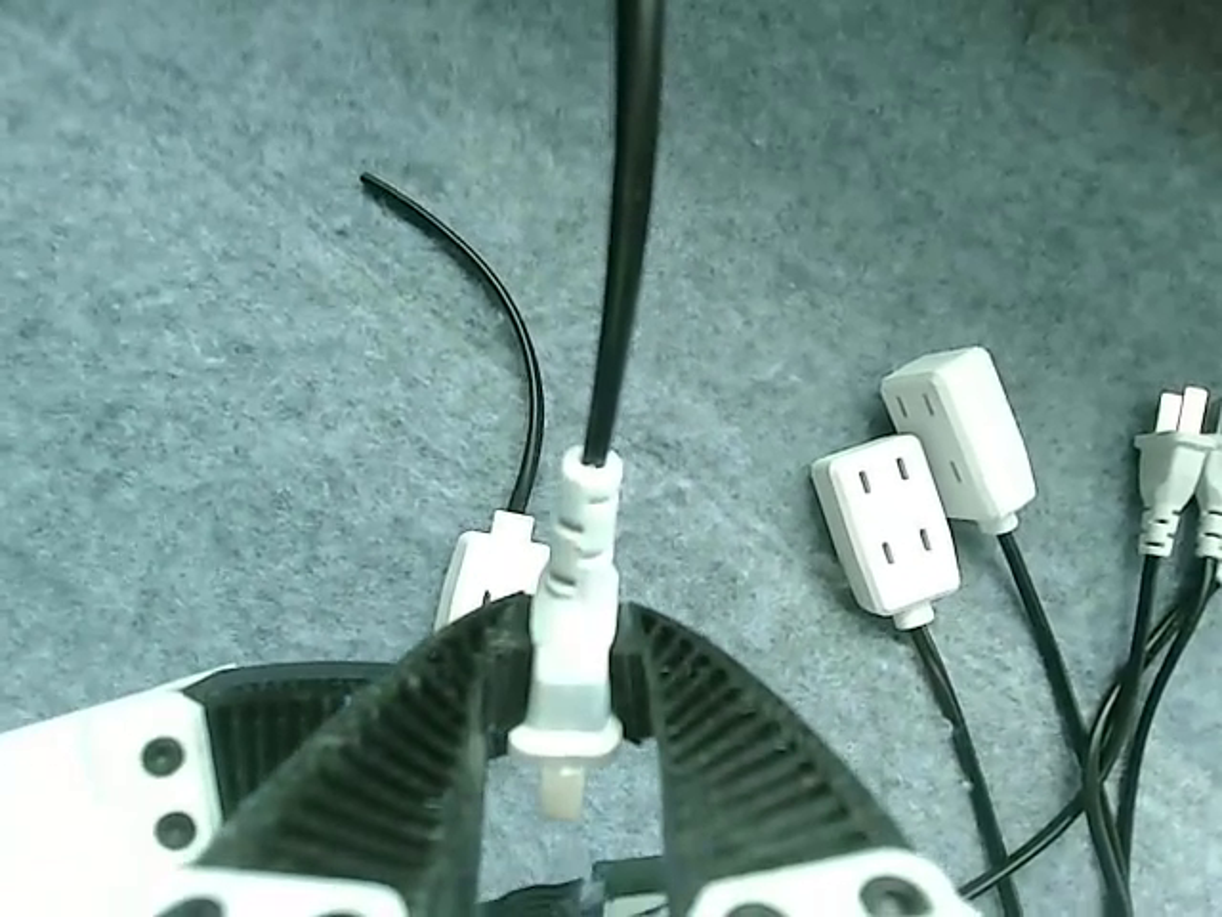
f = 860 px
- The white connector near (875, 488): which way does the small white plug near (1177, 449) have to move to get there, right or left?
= left
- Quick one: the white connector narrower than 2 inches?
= Yes
